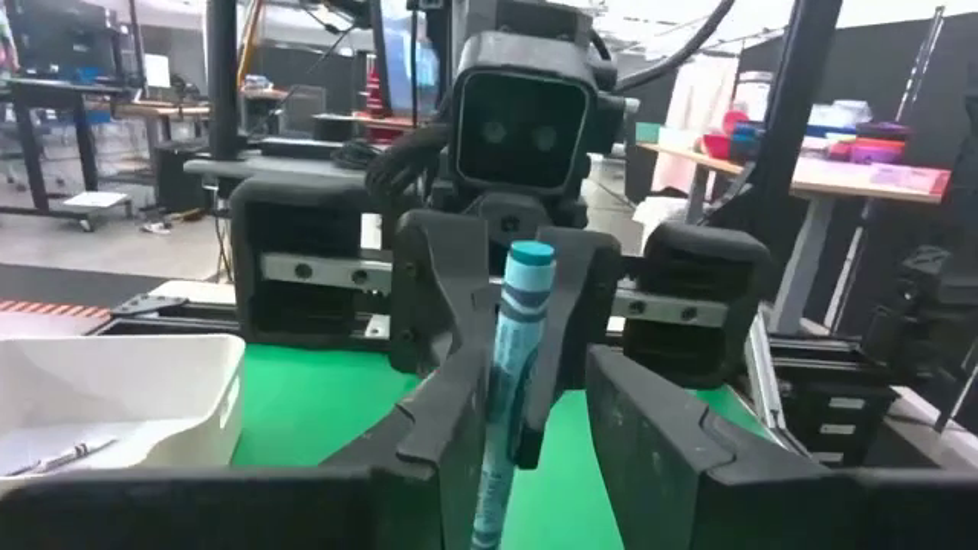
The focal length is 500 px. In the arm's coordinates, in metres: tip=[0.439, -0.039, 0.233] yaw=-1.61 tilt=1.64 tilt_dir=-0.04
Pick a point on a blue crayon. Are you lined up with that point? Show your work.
Blue crayon: at (527, 277)
Where the gripper would land if lowered vertically: (534, 400)
Error right in the picture ~ -0.006 m
Error up in the picture ~ -0.013 m, after correcting for the viewing angle (in raw pixels, the point is above the landing spot)
Picture right, in the arm's axes = (cos(yaw), sin(yaw)) = (cos(-1.61), sin(-1.61)) = (-0.039, -0.999)
Picture up, in the arm's axes = (-sin(yaw), cos(yaw)) = (0.999, -0.039)
Move = error right * picture right + error up * picture up = -0.006 * (-0.039, -0.999) + (-0.013) * (0.999, -0.039) = (-0.013, 0.007) m
Target = tip + move = (0.439, -0.039) + (-0.013, 0.007) = (0.426, -0.032) m
Distance to move = sqrt((-0.013)**2 + 0.007**2) = 0.015 m
Lined up (within 0.02 m)? 0.015 < 0.02, so yes
